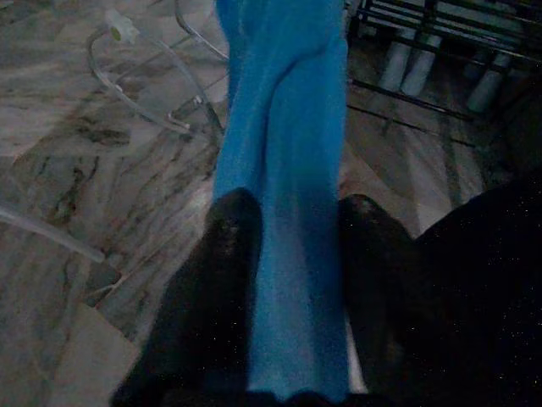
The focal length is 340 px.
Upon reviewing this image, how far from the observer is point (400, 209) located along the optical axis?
0.97 meters

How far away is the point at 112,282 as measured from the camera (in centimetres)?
78.1

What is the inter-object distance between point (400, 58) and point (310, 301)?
131.7cm

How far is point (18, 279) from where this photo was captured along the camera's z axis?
763 mm

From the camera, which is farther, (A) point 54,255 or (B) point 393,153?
(B) point 393,153

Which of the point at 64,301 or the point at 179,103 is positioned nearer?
the point at 64,301

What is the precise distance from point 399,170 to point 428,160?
0.380ft

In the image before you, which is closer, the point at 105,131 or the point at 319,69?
the point at 319,69

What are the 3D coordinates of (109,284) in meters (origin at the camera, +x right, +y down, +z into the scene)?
(-0.364, 0.192, 0.778)

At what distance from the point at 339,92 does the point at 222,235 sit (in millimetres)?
52

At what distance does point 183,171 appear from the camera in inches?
38.68

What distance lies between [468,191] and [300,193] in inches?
43.61

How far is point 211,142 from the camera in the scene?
3.461ft

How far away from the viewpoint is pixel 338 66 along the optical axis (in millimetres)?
98

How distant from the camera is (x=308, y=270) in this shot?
0.287 feet

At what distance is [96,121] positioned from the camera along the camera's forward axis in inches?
41.47

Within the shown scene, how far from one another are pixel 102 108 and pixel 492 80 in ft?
4.21

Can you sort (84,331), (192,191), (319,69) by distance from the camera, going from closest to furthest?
(319,69) → (84,331) → (192,191)

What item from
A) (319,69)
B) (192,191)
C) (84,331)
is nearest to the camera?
(319,69)

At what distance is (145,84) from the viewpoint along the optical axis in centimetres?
118.1

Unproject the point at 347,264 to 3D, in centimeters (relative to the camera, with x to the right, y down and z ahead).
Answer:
(1.8, 1.5, 7.9)

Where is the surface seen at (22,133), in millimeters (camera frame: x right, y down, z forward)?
(-719, -190, 997)
